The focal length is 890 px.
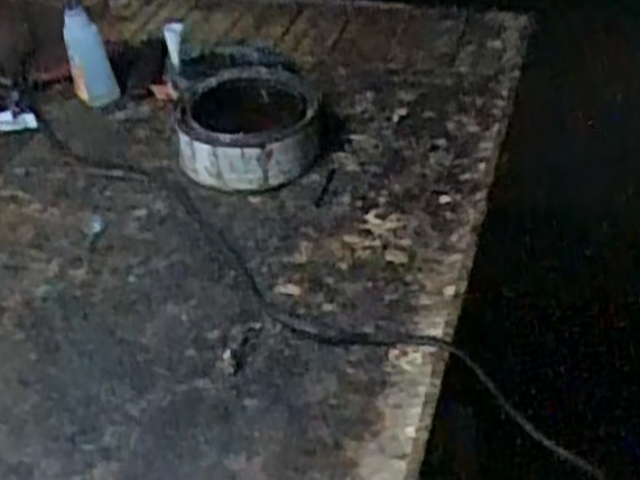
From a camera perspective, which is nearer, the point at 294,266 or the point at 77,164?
the point at 294,266

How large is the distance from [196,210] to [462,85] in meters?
0.26

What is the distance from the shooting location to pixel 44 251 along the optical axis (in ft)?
1.97

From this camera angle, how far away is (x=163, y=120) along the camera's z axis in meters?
0.71

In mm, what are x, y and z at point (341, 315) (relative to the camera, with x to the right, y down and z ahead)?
(13, 46, 538)

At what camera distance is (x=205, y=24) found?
847mm

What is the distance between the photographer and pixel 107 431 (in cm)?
48.2

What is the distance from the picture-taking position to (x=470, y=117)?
70.3 cm

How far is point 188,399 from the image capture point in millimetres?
495

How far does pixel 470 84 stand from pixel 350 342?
1.044 ft

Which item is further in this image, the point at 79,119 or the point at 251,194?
the point at 79,119

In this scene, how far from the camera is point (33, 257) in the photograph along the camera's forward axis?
0.60 m

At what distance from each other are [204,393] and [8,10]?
588 mm

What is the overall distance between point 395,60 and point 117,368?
0.40 meters

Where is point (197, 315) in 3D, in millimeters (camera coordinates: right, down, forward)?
(-75, 47, 547)

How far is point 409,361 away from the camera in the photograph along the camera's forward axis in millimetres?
507

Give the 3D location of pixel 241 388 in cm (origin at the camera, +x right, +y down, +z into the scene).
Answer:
(-4.4, 8.3, 49.8)

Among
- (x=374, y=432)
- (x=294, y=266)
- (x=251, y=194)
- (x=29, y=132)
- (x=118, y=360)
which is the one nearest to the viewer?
(x=374, y=432)

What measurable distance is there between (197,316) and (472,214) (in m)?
0.20

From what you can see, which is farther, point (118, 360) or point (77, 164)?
point (77, 164)

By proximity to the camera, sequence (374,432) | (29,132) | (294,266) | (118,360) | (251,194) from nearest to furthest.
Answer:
(374,432), (118,360), (294,266), (251,194), (29,132)

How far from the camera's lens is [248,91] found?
67.4cm

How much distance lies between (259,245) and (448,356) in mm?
152
